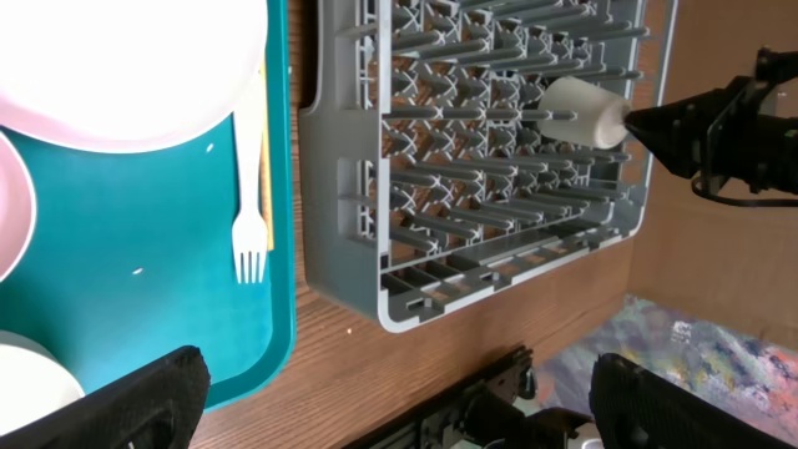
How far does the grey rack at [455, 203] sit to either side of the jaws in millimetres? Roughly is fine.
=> Looks like 61 mm to the right.
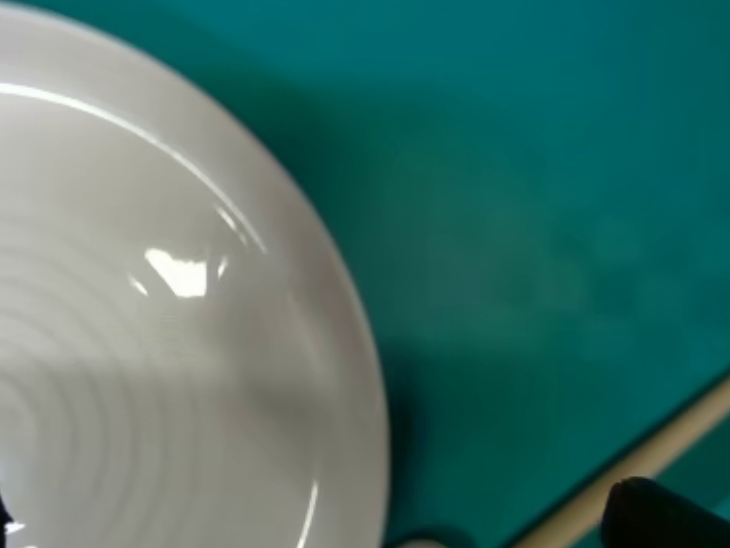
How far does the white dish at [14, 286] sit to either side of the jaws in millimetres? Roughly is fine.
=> Looks like 67 mm to the left.
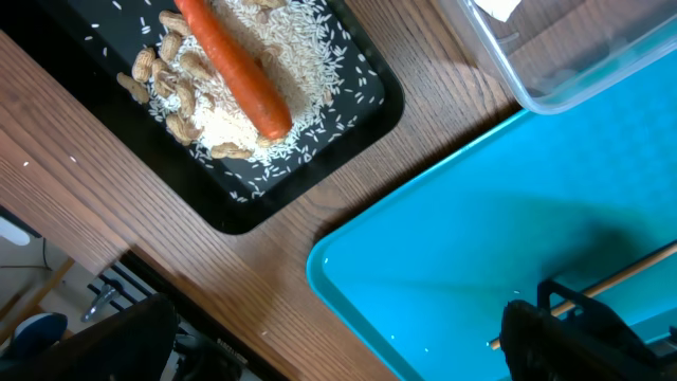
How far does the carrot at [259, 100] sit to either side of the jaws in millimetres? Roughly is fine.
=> Looks like 56 mm to the left.
